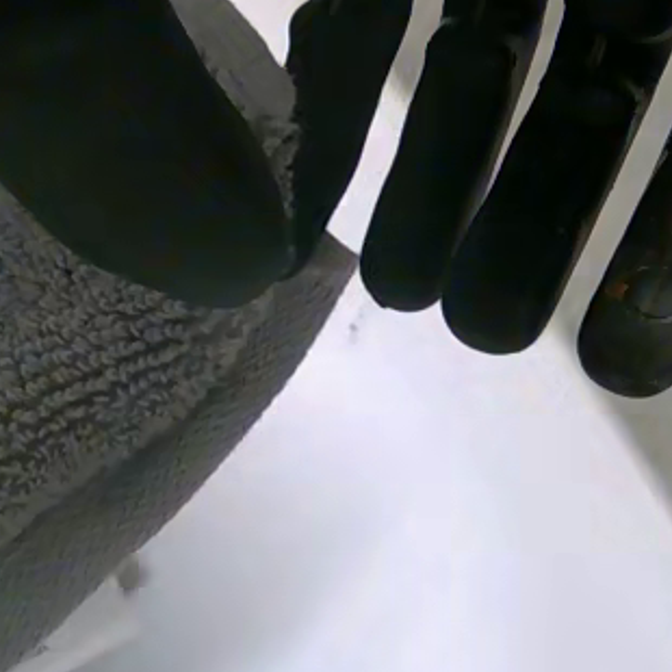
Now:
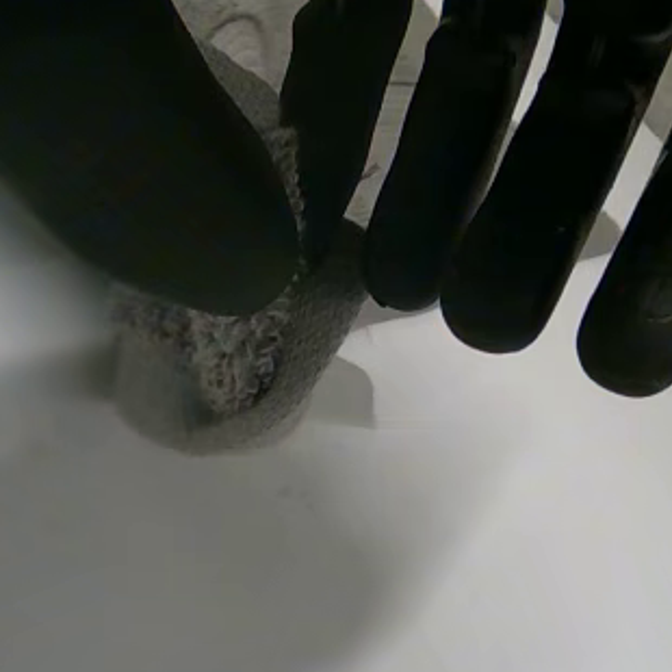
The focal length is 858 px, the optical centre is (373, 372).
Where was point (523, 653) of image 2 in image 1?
out of view
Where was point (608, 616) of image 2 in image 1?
out of view
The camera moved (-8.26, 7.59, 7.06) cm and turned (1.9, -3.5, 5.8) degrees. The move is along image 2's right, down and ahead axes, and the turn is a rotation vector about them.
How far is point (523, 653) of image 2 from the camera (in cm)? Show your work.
In image 1: out of view, so can't triangulate
Estimated depth ≈ 21.1 cm
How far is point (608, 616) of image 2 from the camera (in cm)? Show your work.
In image 1: out of view, so can't triangulate
Estimated depth ≈ 24.1 cm
